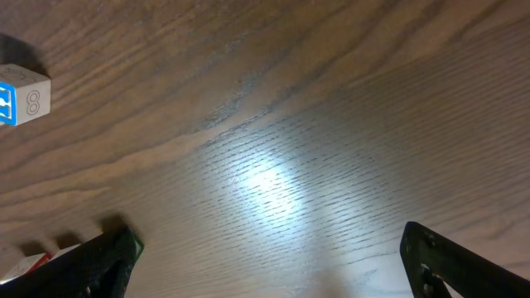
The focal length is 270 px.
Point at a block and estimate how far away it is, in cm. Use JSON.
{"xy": [25, 85], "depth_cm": 18.1}
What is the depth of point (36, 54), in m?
0.193
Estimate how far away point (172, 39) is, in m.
0.181
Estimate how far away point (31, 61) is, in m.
0.195
